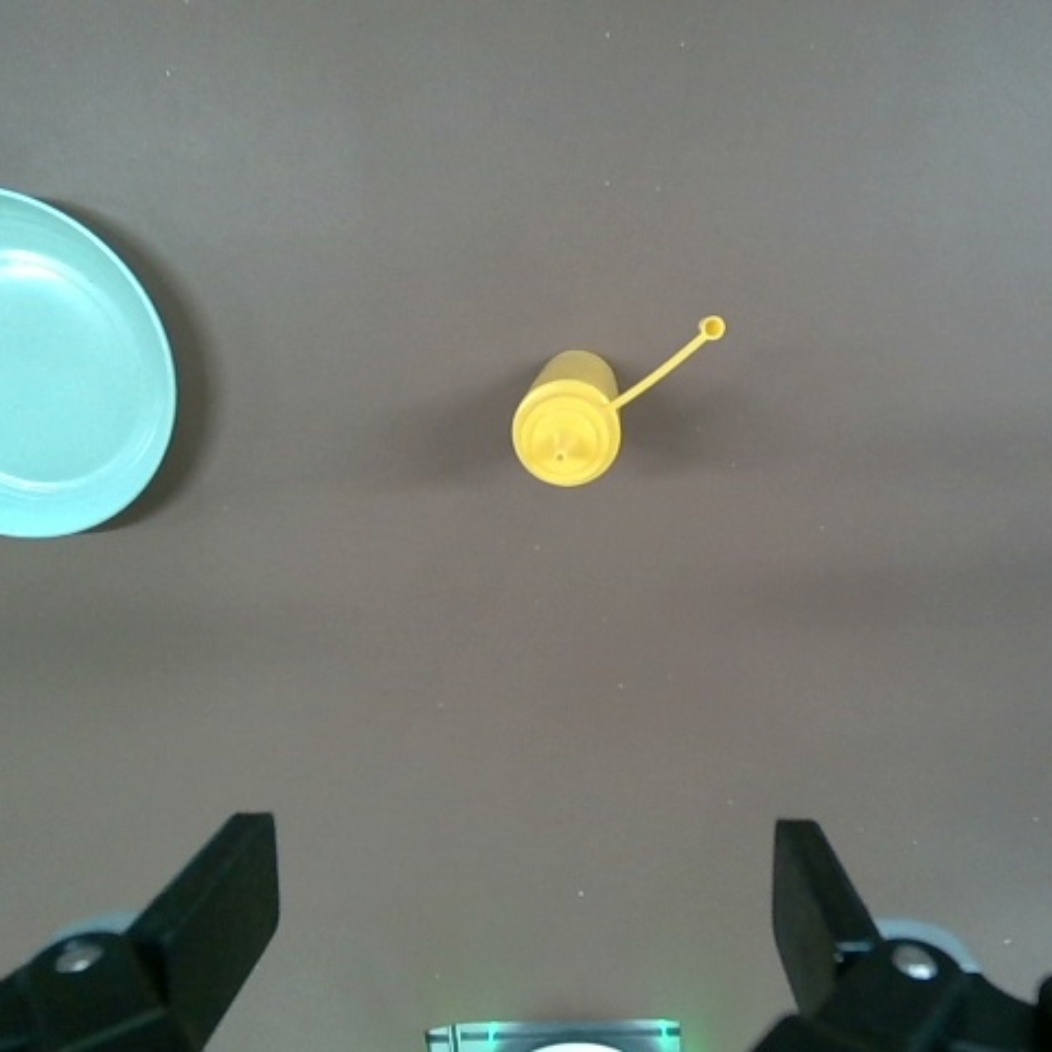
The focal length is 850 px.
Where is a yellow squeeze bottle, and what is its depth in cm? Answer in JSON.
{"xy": [566, 417], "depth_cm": 35.9}
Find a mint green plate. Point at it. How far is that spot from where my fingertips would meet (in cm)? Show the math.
Where the fingertips would meet: at (532, 838), depth ≈ 16.4 cm
Mint green plate: at (25, 345), depth ≈ 49.1 cm
Ahead = object depth − fingertip depth = 49.1 − 16.4 = 32.7 cm
Right of the fingertips ≈ -31.9 cm
Down from the fingertips ≈ -16.8 cm
Total distance = √(ahead² + right² + down²) = √(32.7² + (-31.9)² + (-16.8)²) = 48.7 cm
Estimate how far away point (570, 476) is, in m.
0.369
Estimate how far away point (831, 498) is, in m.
0.520
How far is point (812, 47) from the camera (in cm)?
44.8
